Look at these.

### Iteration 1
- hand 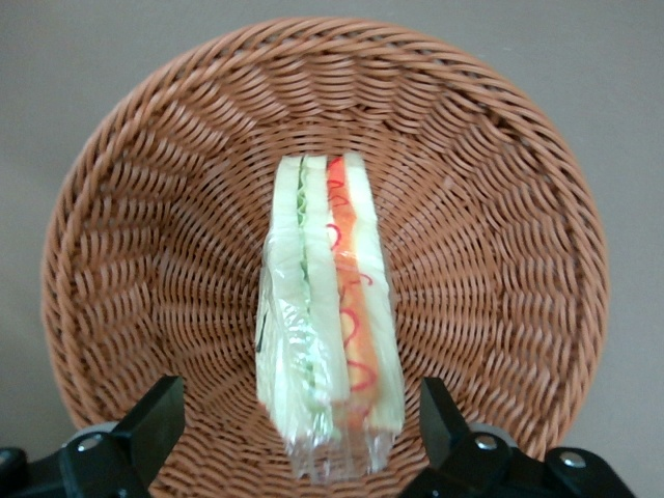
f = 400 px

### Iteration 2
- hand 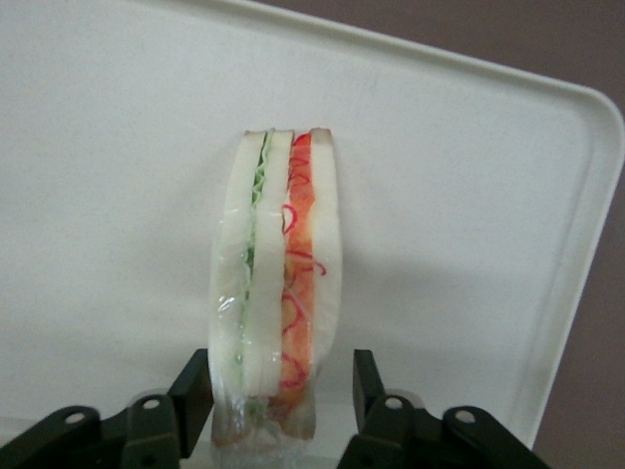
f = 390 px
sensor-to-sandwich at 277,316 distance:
13.4 cm
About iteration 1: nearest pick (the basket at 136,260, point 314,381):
point 314,381
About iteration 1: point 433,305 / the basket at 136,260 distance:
18.3 cm
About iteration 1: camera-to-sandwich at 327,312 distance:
15.5 cm
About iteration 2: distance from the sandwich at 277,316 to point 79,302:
14.4 cm
